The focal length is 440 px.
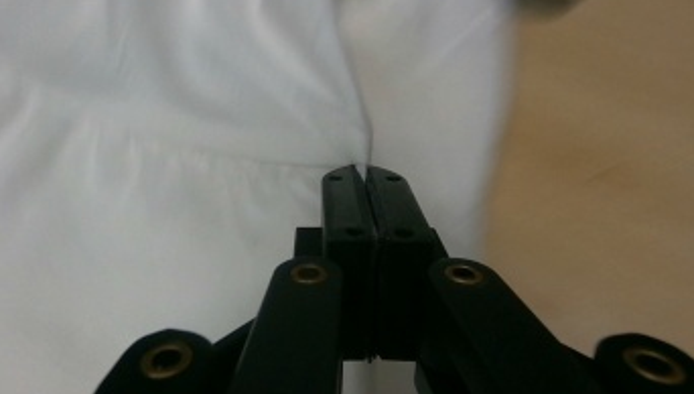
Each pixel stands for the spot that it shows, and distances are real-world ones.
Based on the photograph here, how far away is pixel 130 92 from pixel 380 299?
154 mm

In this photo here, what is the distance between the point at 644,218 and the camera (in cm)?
17.7

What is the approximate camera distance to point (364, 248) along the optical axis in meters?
0.080

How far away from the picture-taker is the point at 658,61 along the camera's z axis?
23.1 cm

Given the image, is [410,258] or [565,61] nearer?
[410,258]

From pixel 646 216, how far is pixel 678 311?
0.038 metres

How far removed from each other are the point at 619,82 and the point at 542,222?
99mm

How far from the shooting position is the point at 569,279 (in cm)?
16.2

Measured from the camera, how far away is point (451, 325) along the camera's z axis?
6.5 centimetres

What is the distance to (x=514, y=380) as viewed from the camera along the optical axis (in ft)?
0.173

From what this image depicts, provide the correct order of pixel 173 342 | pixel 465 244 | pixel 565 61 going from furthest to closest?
pixel 565 61 > pixel 465 244 > pixel 173 342

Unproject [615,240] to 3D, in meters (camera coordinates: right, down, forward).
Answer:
(0.099, 0.016, 0.171)

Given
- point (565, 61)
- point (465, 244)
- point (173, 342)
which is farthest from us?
point (565, 61)

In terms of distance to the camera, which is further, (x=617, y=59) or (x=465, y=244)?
(x=617, y=59)

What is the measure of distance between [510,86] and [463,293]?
0.528 feet

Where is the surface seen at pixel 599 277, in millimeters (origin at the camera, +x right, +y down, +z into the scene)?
(89, 28, 163)

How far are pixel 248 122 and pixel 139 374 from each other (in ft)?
0.429

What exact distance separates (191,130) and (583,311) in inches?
6.21

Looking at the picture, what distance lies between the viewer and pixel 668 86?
220 millimetres

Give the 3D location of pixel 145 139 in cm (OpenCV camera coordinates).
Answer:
(-8.2, -2.4, 17.3)

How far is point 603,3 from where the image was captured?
25.9 centimetres

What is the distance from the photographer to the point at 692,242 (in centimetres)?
17.2
